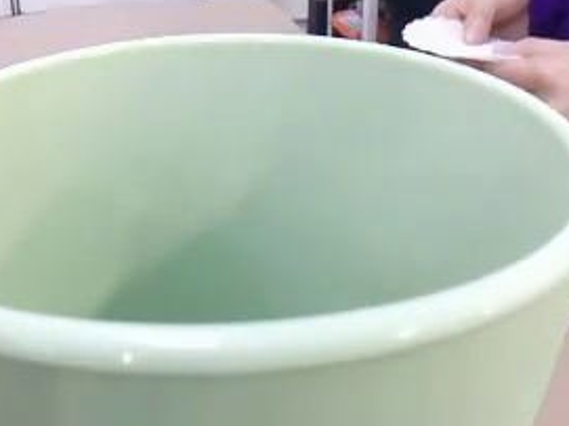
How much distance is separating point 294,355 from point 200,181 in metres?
0.070

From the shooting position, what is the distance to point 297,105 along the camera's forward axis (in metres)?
0.115

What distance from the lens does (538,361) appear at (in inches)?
2.58

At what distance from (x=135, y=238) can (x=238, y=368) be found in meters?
0.070

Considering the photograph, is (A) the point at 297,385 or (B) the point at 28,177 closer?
(A) the point at 297,385

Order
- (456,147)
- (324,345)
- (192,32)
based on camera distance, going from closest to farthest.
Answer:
(324,345)
(456,147)
(192,32)

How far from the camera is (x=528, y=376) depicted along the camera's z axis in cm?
6.6

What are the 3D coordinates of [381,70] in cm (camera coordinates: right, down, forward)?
(1.4, -2.1, 10.9)

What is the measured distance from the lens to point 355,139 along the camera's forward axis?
113mm

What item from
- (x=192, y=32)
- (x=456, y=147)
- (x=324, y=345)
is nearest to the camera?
(x=324, y=345)

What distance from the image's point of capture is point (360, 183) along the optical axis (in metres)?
0.115

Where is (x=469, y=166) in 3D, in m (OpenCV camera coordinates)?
(0.025, -0.007, 0.101)

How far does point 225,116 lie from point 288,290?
1.19 inches

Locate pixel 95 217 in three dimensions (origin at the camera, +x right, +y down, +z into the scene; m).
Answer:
(-0.029, 0.000, 0.114)

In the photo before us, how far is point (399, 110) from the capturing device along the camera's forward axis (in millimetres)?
108

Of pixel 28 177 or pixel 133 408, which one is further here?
pixel 28 177

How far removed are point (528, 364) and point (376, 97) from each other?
0.183ft

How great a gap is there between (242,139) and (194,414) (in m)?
0.070

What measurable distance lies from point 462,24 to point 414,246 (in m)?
0.478

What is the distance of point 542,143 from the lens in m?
0.088

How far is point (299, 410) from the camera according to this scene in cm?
5.4

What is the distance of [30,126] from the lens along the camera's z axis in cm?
10.4

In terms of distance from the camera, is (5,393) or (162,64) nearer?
(5,393)
